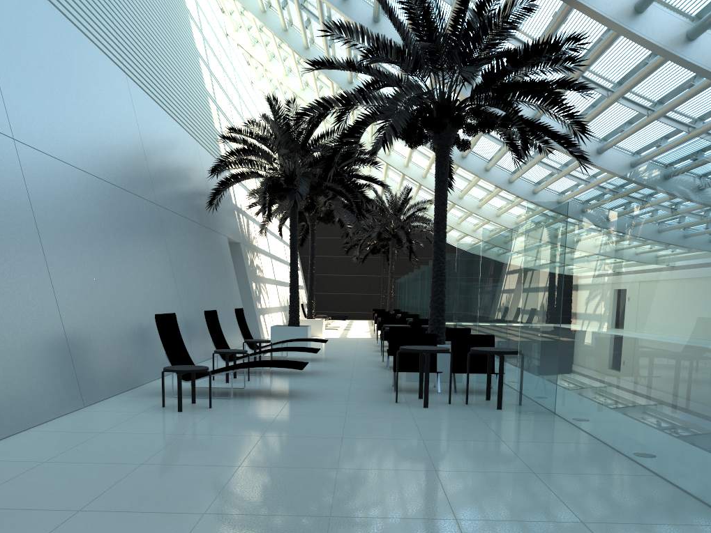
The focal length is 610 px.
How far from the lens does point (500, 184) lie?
22829mm

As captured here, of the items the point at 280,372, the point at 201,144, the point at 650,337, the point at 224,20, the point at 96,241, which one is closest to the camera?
the point at 650,337

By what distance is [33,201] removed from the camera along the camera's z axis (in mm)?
7633

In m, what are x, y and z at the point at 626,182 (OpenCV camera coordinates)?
(2.58, -0.78, 6.04)

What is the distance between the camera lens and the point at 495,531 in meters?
3.53

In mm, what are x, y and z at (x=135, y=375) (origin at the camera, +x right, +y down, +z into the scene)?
(-3388, 1666, 9200)

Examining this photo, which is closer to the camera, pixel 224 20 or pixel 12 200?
pixel 12 200

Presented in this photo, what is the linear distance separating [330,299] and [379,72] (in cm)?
3100

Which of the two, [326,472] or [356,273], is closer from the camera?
[326,472]

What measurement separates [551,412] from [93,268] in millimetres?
6605

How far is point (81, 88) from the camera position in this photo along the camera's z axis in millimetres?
10199

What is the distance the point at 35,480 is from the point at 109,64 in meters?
9.35

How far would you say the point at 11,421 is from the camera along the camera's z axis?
5.88 metres

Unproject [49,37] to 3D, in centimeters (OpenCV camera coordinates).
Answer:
(-438, -321, 948)

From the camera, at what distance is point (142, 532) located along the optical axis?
3.41 meters

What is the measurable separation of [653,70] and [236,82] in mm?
20865

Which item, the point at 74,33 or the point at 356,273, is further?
the point at 356,273

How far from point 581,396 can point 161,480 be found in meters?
4.64

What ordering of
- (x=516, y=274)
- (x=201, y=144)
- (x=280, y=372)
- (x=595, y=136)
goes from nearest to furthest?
(x=516, y=274) < (x=280, y=372) < (x=595, y=136) < (x=201, y=144)

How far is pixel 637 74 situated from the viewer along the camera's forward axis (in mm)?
12471

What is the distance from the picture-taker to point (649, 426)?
5076 millimetres

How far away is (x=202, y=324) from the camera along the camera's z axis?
13.7m

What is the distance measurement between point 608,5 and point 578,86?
76.6 inches
